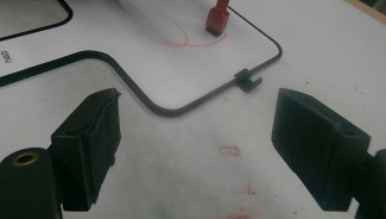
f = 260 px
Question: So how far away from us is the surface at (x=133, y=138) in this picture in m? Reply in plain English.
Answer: I'd estimate 0.161 m.

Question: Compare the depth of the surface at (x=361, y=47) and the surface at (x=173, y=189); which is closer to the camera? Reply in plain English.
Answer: The surface at (x=173, y=189), it seems.

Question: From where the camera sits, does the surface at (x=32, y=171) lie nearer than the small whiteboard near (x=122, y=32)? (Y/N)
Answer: Y

